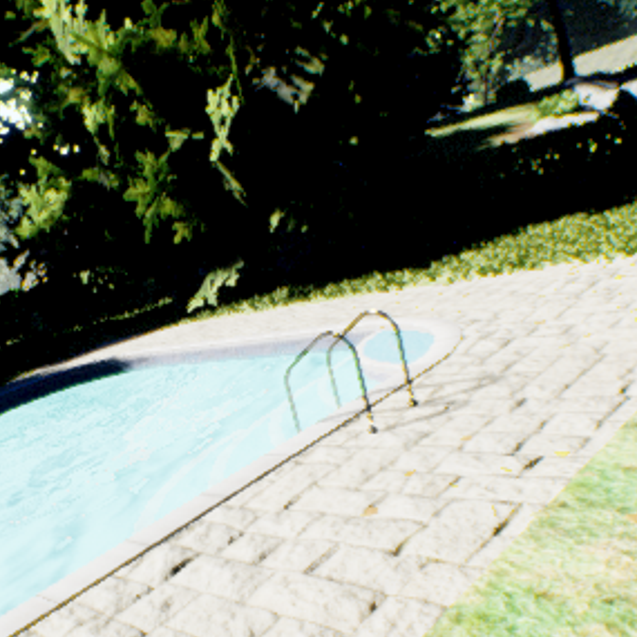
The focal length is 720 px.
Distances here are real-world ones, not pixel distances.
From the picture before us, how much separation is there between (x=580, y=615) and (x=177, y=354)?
11.8 m

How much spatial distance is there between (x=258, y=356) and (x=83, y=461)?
17.1 ft

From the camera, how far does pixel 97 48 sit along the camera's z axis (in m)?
15.6

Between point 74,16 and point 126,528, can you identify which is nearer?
point 126,528

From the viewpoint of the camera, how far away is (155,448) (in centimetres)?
1472

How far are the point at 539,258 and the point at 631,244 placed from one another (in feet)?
4.72

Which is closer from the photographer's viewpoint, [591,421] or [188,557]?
[188,557]

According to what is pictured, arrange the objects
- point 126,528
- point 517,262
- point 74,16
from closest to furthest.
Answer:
1. point 126,528
2. point 517,262
3. point 74,16

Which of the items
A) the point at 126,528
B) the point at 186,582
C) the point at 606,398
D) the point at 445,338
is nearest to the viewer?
the point at 186,582

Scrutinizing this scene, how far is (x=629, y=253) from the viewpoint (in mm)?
11614

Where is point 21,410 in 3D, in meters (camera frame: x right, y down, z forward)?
(-6.47, 1.98, 14.59)

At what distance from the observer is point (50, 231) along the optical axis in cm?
1888

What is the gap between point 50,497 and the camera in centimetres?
1344

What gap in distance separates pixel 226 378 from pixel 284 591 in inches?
388

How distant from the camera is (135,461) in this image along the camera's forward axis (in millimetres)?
14211

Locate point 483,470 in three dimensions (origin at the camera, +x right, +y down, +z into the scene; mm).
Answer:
(1110, 1094, 5201)

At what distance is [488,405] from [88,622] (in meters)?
3.91

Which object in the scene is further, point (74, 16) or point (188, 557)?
point (74, 16)

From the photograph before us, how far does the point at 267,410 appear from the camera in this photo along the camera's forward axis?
13350 mm

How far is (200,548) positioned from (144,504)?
24.6ft

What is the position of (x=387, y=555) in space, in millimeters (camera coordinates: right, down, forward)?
(399, 1426, 4251)

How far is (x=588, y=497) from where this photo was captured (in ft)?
14.8

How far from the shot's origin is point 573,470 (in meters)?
4.91
